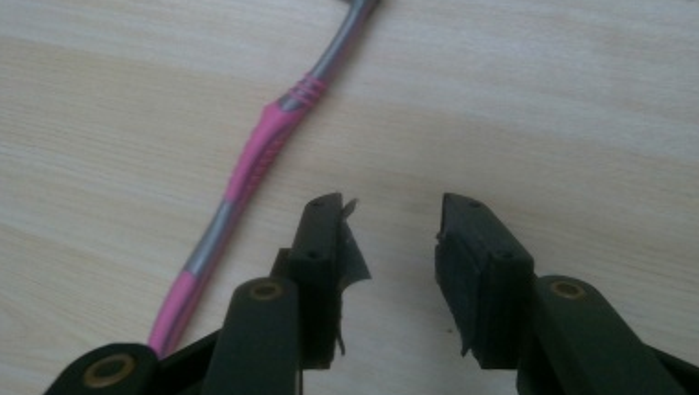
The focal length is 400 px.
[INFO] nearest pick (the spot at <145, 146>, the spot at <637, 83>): the spot at <637, 83>
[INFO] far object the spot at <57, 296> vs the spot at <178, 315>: the spot at <57, 296>
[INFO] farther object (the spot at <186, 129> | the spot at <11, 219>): the spot at <11, 219>
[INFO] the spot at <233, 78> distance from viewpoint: 0.145 meters
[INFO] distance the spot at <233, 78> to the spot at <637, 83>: 0.129 meters
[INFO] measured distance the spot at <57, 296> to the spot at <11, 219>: 0.041 meters
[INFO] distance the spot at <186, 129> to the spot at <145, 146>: 0.020 meters
